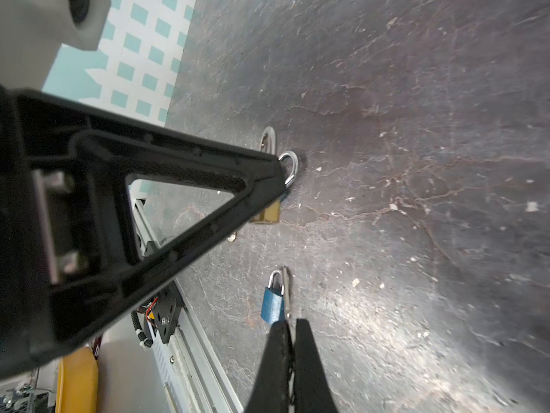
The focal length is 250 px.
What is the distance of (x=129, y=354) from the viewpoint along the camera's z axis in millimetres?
528

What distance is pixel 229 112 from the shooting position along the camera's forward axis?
34.8 cm

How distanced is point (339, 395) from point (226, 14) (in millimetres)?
489

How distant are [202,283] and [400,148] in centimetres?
28.5

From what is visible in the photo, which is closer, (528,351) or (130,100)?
(528,351)

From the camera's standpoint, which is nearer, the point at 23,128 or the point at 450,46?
the point at 23,128

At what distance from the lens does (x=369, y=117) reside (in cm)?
17.7

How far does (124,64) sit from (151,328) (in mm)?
530

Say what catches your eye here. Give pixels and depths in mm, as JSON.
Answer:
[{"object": "key", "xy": [286, 291], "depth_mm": 218}]

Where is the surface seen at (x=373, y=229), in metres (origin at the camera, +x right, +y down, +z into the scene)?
(0.066, 0.014, 0.165)

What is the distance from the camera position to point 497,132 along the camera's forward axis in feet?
0.390

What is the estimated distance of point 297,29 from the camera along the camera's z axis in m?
0.255

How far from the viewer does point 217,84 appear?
15.54 inches

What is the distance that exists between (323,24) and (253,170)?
202 mm

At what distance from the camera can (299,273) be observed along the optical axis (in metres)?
0.212

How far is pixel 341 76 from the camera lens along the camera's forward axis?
0.202 m

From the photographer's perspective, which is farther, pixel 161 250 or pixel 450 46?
pixel 450 46

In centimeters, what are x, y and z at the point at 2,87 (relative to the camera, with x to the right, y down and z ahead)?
(-6.9, -2.8, 6.7)
